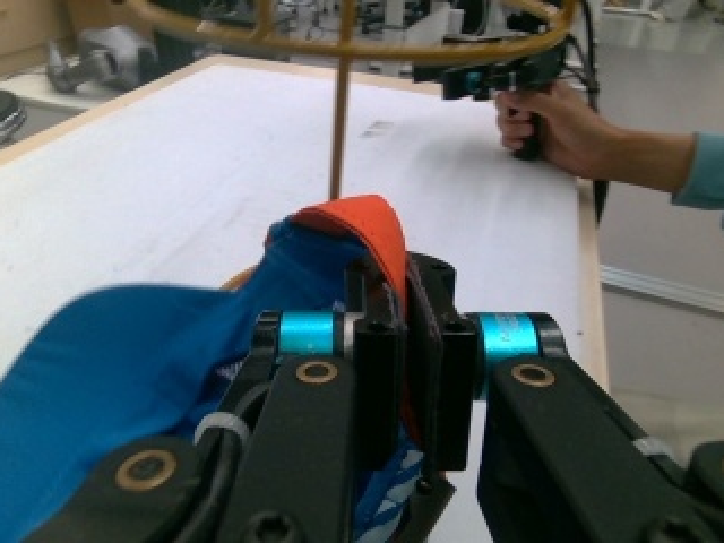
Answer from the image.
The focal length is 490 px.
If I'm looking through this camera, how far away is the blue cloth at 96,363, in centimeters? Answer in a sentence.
The depth is 24.6 cm.
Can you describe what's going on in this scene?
A black gripper with bright blue metallic parts is pinching a piece of blue and orange fabric above a white tabletop. A brownish-yellow rod and a curved frame rise behind the fabric, and at the upper right a person's hand is holding a black device. The background looks like a workshop or lab, with assorted equipment around.
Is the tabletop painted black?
No, the tabletop is white.
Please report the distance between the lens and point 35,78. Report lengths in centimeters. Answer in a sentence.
I'd estimate 236.3 cm.
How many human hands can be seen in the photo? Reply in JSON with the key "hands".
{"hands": 1}
